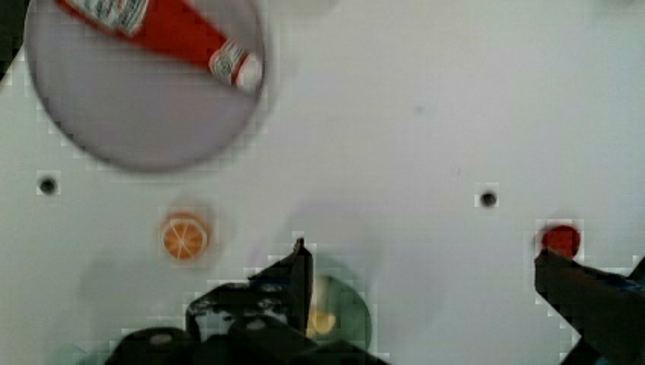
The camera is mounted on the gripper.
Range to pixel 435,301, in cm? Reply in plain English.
Relative to the camera, pixel 435,301 sits at a depth of 49 centimeters.
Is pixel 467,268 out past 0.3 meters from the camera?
yes
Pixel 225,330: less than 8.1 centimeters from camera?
no
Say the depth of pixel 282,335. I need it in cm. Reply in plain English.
Pixel 282,335 has a depth from the camera of 10 centimeters.
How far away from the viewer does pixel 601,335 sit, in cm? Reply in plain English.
The range from the camera to pixel 601,335 is 13 centimeters.
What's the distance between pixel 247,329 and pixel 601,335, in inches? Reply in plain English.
The distance separating pixel 247,329 and pixel 601,335 is roughly 4 inches.
